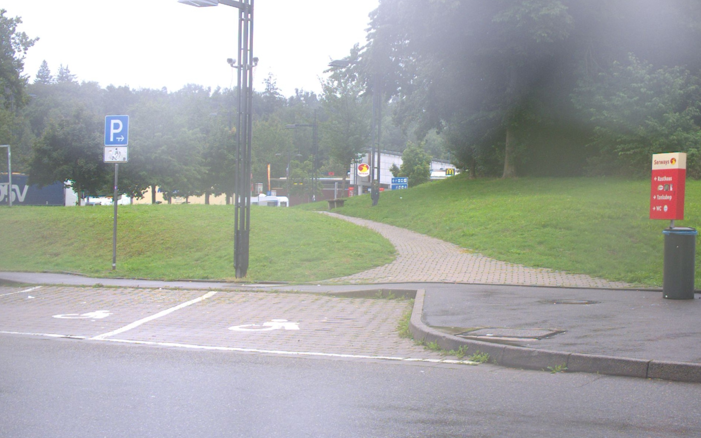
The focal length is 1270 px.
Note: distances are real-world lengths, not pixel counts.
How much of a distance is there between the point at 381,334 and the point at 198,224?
1485cm

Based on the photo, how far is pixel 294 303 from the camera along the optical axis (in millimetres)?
18848

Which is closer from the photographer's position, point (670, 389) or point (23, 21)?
point (670, 389)

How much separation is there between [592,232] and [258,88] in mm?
9070

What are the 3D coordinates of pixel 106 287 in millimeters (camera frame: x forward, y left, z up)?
(22003, 4221, -1185)

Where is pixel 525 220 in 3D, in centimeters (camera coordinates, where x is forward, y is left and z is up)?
(3055, -419, -3)

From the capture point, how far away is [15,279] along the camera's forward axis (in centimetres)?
2372

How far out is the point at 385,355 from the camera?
42.5ft

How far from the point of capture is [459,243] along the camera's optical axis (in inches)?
1160

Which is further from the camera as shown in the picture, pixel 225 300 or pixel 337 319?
pixel 225 300

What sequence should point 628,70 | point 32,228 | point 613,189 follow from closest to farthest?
point 32,228
point 613,189
point 628,70

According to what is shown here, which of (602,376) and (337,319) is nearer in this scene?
(602,376)

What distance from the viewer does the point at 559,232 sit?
2835 centimetres

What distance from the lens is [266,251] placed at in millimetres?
25987

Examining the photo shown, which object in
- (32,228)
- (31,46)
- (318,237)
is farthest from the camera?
(31,46)

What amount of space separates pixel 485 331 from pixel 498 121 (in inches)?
1436

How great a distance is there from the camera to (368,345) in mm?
13987

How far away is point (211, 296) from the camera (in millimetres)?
20262

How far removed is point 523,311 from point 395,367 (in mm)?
4346

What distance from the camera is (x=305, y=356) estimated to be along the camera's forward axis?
1297 cm

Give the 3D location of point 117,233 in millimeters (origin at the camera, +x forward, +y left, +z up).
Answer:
(29525, 5403, -327)

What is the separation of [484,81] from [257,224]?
27.2 meters

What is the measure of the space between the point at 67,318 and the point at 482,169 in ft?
124
